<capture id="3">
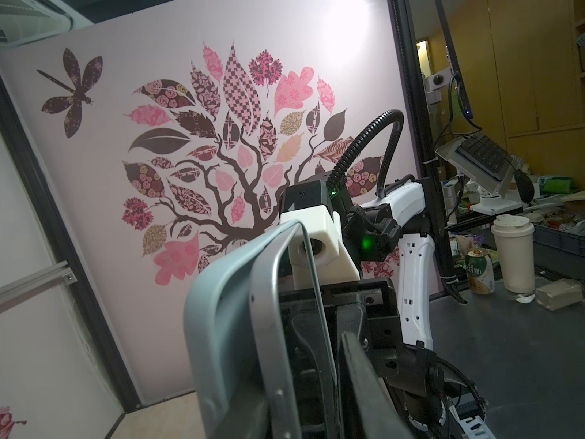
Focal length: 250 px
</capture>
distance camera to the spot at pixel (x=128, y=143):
68.7 cm
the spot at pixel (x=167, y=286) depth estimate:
75.4 cm
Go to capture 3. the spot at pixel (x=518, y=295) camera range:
62.2 cm
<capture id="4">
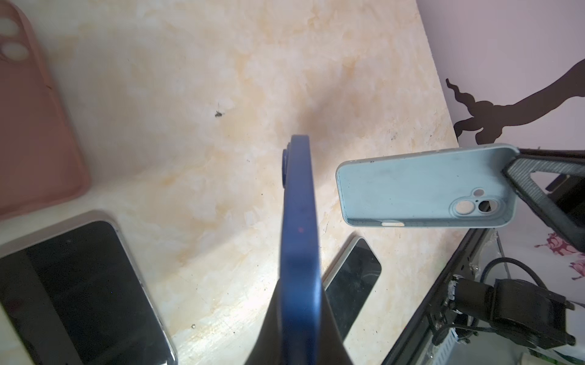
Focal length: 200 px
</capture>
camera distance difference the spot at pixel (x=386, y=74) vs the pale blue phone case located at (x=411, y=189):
20.6 cm
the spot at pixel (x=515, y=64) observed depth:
46.7 cm
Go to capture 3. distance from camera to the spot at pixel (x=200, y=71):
64.9 cm
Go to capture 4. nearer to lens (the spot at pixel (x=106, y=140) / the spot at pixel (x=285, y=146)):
The spot at pixel (x=106, y=140)
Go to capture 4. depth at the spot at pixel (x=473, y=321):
40.7 cm
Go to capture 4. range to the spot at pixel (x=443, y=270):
44.0 cm
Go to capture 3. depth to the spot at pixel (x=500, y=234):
62.2 cm
